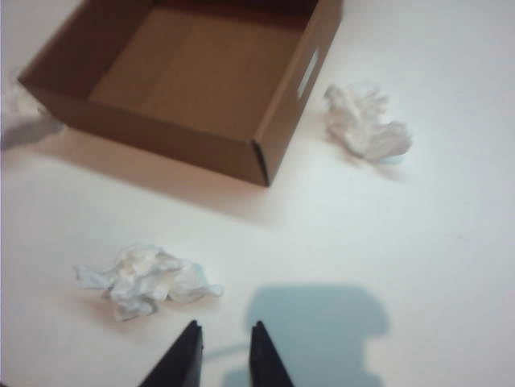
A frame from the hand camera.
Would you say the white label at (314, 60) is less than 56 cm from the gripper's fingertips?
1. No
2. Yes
2
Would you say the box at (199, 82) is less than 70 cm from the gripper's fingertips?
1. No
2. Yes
2
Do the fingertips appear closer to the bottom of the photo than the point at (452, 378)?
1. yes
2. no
2
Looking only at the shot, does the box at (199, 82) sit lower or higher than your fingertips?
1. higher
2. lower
1
